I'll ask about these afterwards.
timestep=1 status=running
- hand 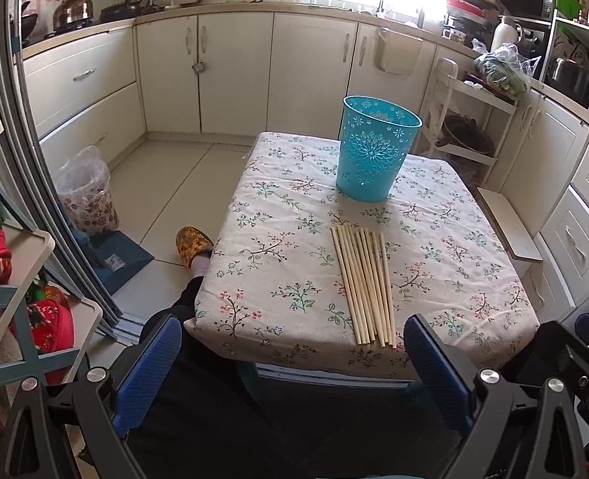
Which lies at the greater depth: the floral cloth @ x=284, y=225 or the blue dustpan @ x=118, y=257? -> The blue dustpan.
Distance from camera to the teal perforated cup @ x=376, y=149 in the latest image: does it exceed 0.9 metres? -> No.
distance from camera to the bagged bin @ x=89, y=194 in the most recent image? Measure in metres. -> 0.741 metres.
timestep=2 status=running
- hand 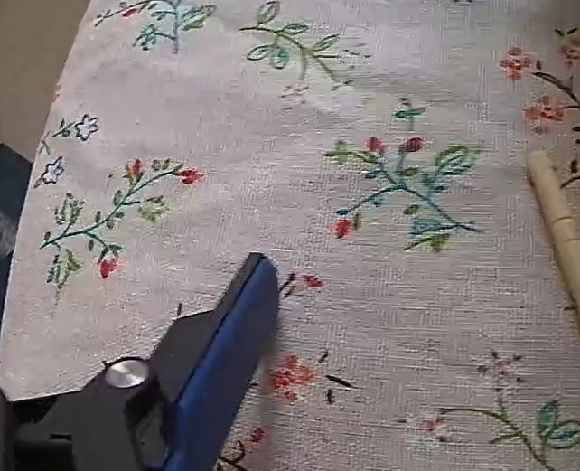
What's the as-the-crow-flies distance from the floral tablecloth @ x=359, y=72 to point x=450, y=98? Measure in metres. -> 0.028 metres.
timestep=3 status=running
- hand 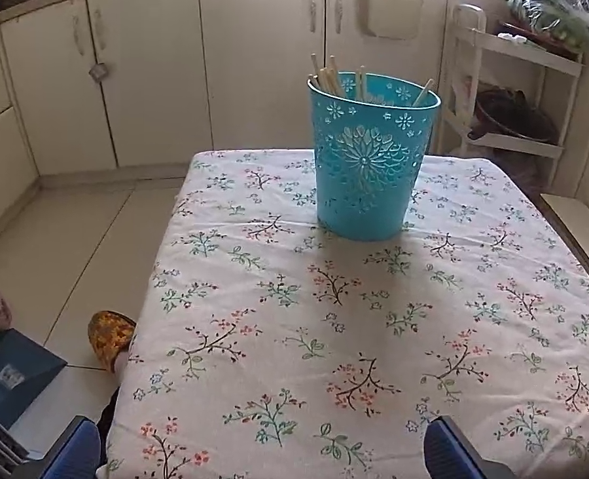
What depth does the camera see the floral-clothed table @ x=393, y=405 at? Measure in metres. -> 0.274 metres.
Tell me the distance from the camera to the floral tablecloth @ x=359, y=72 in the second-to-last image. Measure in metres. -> 0.154 metres.
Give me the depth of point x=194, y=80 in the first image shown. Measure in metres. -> 1.172 metres.
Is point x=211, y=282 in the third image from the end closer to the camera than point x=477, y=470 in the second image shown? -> No.
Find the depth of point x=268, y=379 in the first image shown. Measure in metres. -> 0.640 metres.
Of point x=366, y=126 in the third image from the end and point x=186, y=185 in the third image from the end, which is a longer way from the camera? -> Point x=186, y=185 in the third image from the end.
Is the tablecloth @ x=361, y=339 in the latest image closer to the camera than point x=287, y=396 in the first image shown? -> Yes.
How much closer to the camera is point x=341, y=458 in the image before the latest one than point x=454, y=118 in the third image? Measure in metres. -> 1.010 metres.
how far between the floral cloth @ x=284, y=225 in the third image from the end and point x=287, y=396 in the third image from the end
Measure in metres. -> 0.460 metres.
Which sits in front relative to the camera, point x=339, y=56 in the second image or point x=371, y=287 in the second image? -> Point x=371, y=287 in the second image.
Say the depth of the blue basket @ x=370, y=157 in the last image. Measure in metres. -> 0.376 metres.
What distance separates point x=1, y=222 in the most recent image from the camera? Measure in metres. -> 1.168 metres.
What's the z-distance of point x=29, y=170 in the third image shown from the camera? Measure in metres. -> 1.333 metres.
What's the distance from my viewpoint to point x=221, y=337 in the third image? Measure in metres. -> 0.321 metres.
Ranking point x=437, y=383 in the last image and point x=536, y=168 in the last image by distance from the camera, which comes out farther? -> Point x=536, y=168 in the last image.
